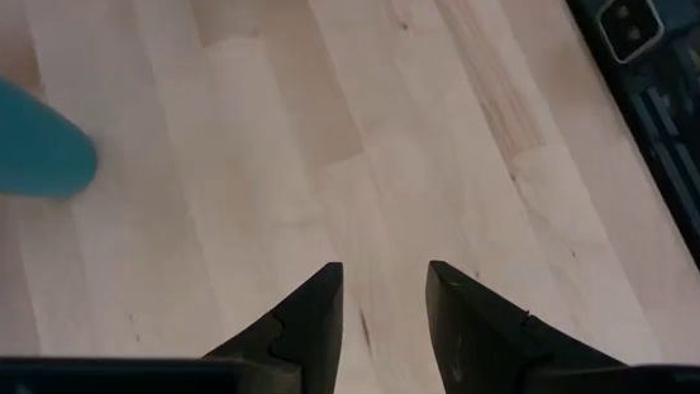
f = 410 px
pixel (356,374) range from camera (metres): 0.282
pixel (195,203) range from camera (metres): 0.315
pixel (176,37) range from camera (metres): 0.343
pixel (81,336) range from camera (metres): 0.302
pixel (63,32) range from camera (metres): 0.353
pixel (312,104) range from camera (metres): 0.322
